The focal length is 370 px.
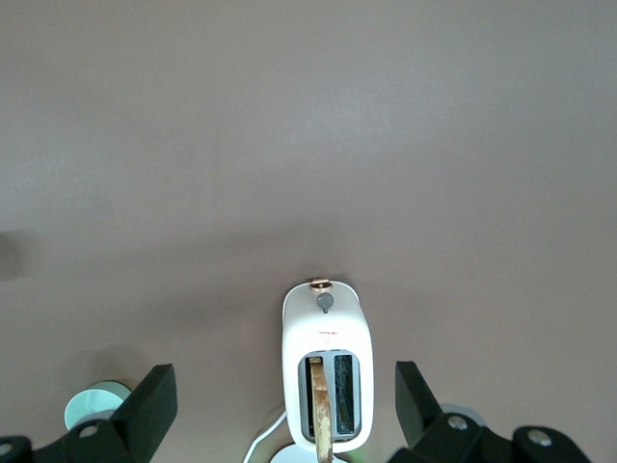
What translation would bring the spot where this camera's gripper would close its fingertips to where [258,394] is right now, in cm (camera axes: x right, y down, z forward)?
(-8.8, 24.7, 53.9)

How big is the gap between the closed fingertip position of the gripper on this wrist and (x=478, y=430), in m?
0.09

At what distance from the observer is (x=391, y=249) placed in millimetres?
658

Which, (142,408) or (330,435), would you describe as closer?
(142,408)

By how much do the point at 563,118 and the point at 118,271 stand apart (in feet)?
2.66

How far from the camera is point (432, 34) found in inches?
23.52

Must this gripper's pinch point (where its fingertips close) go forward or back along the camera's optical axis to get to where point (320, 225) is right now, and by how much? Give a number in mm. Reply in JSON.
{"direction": "forward", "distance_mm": 486}

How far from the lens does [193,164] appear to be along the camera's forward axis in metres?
0.63

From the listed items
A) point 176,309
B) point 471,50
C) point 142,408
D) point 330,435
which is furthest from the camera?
point 176,309

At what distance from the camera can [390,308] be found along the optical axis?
676 mm

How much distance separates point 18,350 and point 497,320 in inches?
34.89

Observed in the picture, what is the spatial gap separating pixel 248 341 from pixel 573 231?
0.61 meters

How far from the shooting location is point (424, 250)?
65.9 centimetres

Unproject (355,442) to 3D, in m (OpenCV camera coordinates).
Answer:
(0.063, 0.298, 0.527)

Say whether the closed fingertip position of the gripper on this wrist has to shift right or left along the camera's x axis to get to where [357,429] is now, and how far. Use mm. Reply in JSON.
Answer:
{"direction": "right", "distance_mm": 77}

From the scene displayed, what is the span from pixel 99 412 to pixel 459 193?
724mm

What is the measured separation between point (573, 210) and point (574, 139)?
0.402ft

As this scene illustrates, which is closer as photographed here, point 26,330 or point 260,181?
point 260,181

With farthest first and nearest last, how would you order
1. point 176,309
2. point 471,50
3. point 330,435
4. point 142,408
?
point 176,309, point 471,50, point 330,435, point 142,408

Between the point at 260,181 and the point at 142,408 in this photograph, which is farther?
the point at 260,181

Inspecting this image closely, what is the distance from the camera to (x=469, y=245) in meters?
0.66

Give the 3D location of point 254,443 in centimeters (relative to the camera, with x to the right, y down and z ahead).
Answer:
(-10.9, 40.1, 70.6)

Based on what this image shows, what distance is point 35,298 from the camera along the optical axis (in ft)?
2.19

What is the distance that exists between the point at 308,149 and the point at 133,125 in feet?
0.96

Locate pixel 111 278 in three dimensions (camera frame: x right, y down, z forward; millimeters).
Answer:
(-356, 81, 662)

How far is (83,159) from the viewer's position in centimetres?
62.6

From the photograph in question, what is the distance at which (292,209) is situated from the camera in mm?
644
